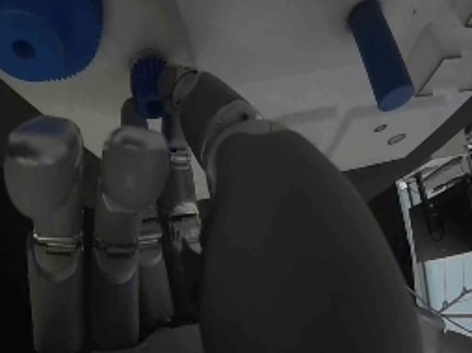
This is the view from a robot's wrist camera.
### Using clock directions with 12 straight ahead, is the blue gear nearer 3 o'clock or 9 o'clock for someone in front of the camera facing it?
3 o'clock.

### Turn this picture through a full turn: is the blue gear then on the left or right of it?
Left.

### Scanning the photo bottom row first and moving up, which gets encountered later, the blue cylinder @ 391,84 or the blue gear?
The blue gear.

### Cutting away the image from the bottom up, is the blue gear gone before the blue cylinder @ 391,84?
No.

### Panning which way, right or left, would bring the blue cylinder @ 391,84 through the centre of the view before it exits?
Right.

